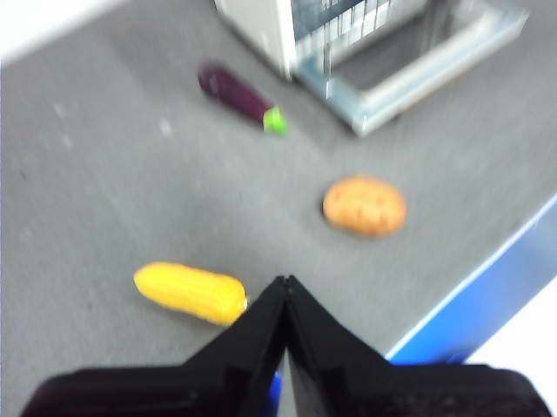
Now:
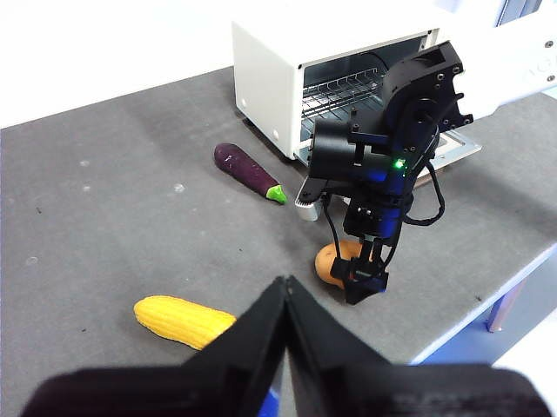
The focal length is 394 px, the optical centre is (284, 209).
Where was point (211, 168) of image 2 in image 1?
[198, 97]
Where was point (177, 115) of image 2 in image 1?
[153, 33]
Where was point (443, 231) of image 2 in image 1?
[474, 144]
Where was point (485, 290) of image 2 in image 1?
[523, 213]
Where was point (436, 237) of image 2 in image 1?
[466, 153]
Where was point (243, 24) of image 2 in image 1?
out of view
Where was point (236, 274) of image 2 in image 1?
[238, 225]
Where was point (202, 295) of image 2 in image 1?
[204, 254]
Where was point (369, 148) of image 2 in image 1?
moved
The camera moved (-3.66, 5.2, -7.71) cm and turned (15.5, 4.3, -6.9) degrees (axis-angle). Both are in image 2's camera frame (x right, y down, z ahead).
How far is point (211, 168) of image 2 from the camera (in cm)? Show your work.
Same point in image 1: (198, 97)
Lens distortion: small
Without the rotation = (198, 97) rotated by (-15.5, -4.3, 6.9) degrees = (178, 194)
Shift in x = 178 - 211 = -33 px
Pixels from centre = 178 - 284 = -106 px
Depth = (focal length * move right - pixels from centre * move ahead) / shift = (394 * (-3.66) - (-106) * (-7.71)) / (-33) = (-1442.04 - 817.26) / (-33) = -2259.3 / (-33) = 68.5 cm
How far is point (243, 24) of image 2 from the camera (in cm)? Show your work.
Same point in image 1: out of view, so can't triangulate
Depth by eye ≈ 64.2 cm
